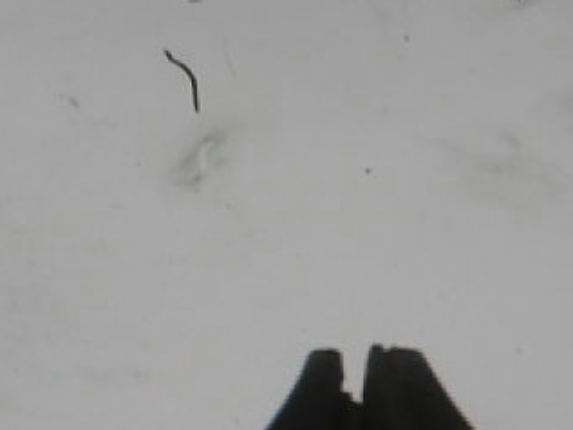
[INFO] true distance pixel x=461, y=358 to pixel x=467, y=394: 0.014 m
[INFO] pixel x=297, y=111 to pixel x=461, y=358 depth separation: 0.054 m
[INFO] pixel x=516, y=257 range from camera: 0.345 m
[INFO] pixel x=371, y=15 distance from lens: 0.403 m
[INFO] distance camera to pixel x=4, y=145: 0.378 m
[INFO] depth at pixel x=322, y=98: 0.384 m
[INFO] pixel x=467, y=394 range from camera: 0.321 m
